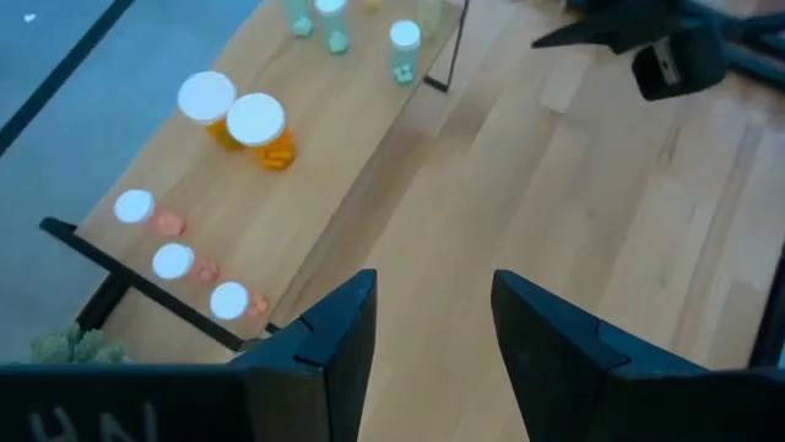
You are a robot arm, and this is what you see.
Prompt: Determine whether the plant is down or up from the white cap at (209, 93) in the image.
Response: down

Prompt: Is the plant horizontally offset to the right of the gripper?
Response: No

Prompt: Imagine someone sliding the plant over to the white cap at (209, 93). Right or left, in the image?
Response: right

Prompt: Will moving the gripper forward by 42 cm undershoot the plant at the fingertips?
Response: No

